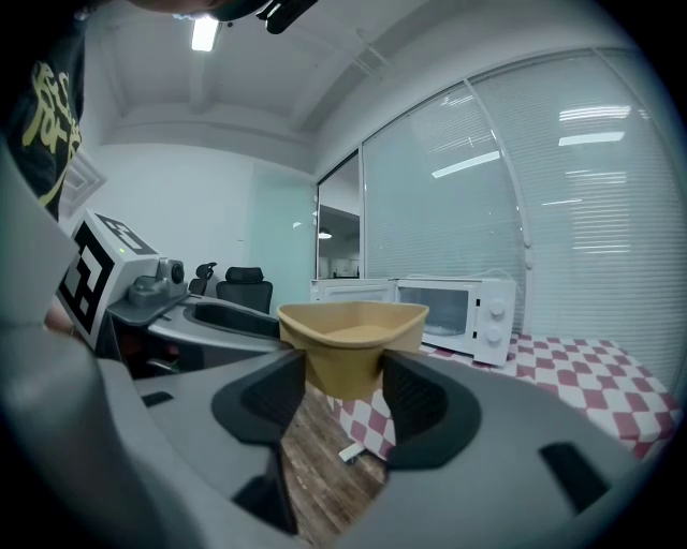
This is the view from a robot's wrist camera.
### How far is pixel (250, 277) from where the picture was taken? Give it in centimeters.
136.6

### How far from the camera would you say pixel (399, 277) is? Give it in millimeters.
1058

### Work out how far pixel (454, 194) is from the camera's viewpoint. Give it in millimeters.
756

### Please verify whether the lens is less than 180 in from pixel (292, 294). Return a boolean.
True

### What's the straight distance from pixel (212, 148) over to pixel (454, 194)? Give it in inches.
99.4

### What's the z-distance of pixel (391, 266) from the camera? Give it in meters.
1.120

